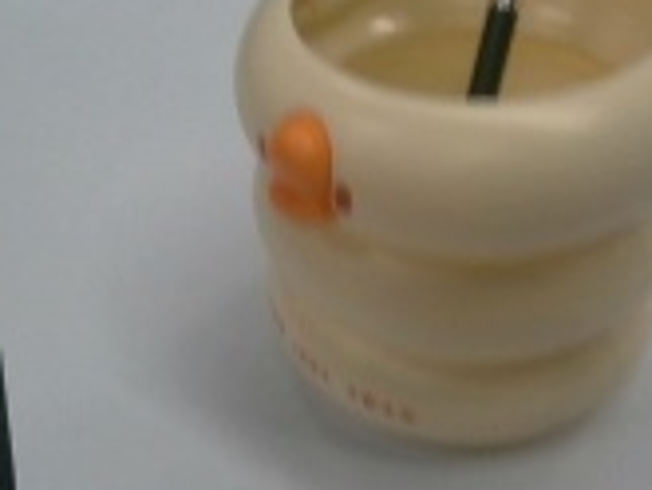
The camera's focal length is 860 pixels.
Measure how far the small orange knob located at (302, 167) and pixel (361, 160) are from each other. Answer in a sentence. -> The 3D distance between the small orange knob located at (302, 167) and pixel (361, 160) comes to 1.2 centimeters.
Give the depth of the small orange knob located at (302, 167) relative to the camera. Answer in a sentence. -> In this image, the depth of the small orange knob located at (302, 167) is roughly 16.5 centimeters.
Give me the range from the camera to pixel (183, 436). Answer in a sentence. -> Seen from the camera, pixel (183, 436) lies at a depth of 22.7 centimeters.
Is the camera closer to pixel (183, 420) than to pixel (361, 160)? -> no
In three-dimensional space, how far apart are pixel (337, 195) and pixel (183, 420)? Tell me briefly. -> Straight-line distance, pixel (337, 195) to pixel (183, 420): 9.6 centimeters.
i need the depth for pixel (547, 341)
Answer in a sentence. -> In this image, the depth of pixel (547, 341) is roughly 18.4 centimeters.
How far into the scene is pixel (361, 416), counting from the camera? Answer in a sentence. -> Pixel (361, 416) lies at roughly 21.0 centimeters from the camera.
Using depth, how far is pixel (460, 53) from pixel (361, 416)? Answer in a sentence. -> The distance of pixel (460, 53) from pixel (361, 416) is about 9.8 centimeters.
